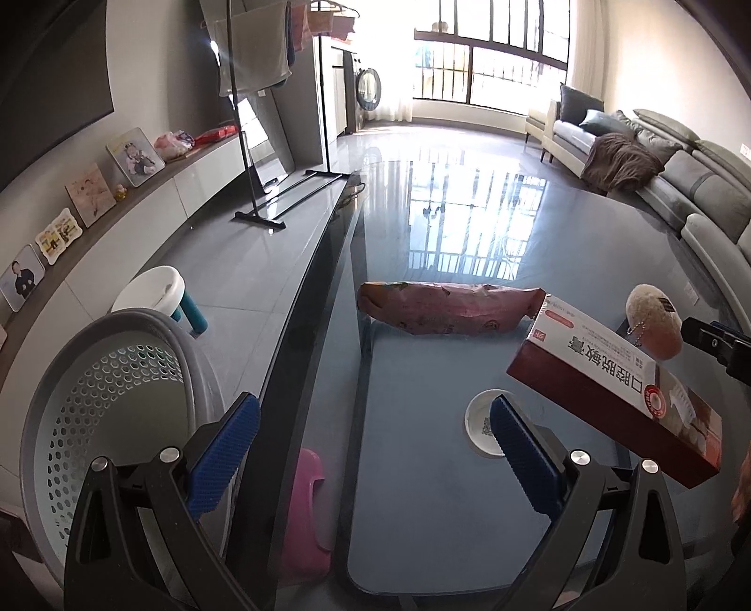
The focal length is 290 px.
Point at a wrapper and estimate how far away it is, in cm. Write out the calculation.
Pixel: (446, 313)
Endpoints: (449, 334), (451, 283)
Size in the image = sqrt((451 - 449)^2 + (334 - 283)^2) = 51 px
True size ≈ 3.3 cm
Distance from the camera = focal length * true size / size in the image = 290 * 3.3 / 51 = 18.8 cm
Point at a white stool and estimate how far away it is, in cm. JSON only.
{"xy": [150, 294], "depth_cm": 59.4}
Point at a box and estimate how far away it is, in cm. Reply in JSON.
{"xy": [610, 381], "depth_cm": 12.4}
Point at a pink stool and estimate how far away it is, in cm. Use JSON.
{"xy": [305, 508], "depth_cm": 12.5}
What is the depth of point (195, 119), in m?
1.011
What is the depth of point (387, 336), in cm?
19.9
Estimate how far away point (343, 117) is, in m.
2.136
